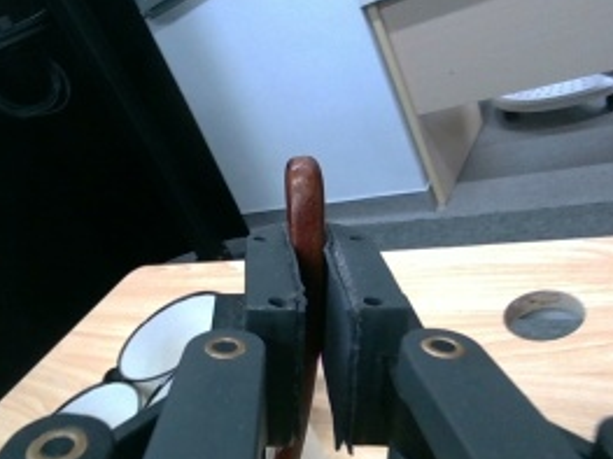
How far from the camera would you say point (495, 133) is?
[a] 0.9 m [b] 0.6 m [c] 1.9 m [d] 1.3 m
[c] 1.9 m

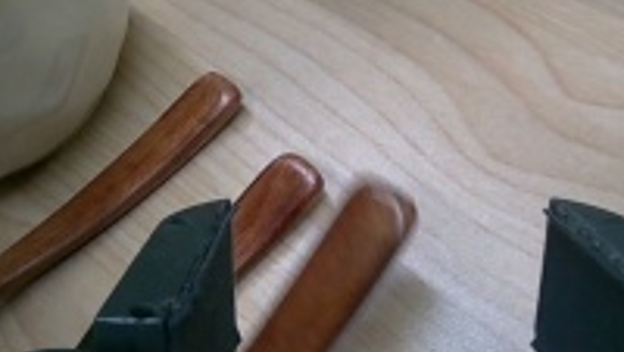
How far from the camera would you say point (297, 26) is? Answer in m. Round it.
0.2 m

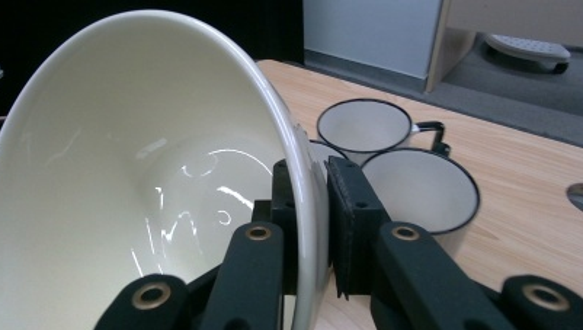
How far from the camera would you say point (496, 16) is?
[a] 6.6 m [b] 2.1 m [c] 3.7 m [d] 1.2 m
[d] 1.2 m

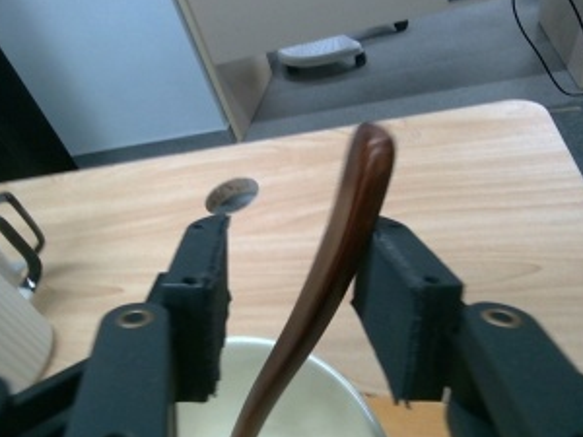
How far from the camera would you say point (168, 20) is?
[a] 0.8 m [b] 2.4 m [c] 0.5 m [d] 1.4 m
[d] 1.4 m

